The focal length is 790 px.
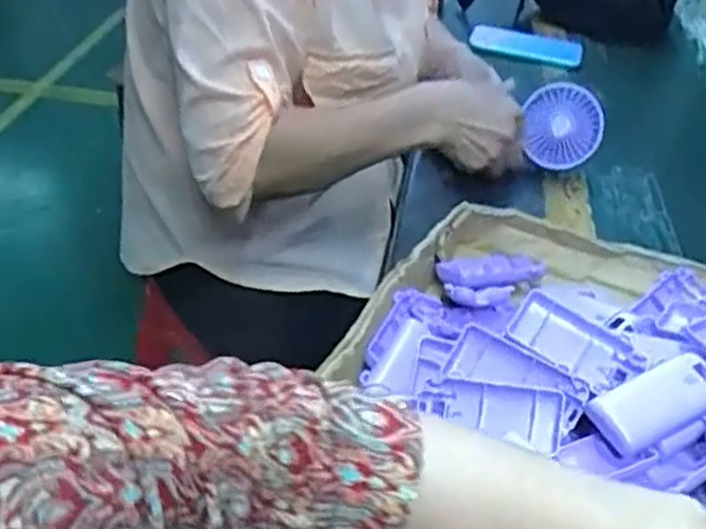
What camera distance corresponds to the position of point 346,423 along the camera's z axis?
31.2cm

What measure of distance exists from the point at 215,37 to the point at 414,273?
282 mm

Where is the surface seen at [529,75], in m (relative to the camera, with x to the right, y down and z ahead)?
(0.259, -0.269, 1.225)

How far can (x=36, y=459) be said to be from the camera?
22.9 cm

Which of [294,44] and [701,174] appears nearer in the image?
[294,44]

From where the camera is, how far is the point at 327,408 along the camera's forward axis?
0.316m

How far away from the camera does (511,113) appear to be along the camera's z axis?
2.889 ft

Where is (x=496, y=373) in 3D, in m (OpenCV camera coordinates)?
(0.099, 0.077, 0.541)

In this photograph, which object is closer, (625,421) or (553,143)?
(625,421)

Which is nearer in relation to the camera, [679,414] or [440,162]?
[679,414]

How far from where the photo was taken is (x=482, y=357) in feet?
1.787

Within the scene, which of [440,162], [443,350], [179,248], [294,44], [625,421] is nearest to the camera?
[625,421]

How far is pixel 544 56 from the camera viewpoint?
1.241 meters

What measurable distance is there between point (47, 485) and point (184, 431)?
2.37 inches

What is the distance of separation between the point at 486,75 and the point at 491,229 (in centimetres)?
23.6

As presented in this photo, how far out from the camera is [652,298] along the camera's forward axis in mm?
673

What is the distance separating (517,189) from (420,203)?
0.362 feet

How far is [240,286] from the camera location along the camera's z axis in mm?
984

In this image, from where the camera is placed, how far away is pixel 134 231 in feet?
3.522

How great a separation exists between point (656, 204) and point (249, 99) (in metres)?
0.473

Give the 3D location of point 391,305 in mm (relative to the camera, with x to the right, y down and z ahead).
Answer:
(30, 34, 612)

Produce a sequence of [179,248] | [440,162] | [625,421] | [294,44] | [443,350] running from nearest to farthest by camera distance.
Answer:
[625,421]
[443,350]
[294,44]
[440,162]
[179,248]

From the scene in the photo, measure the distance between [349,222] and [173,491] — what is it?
808 mm
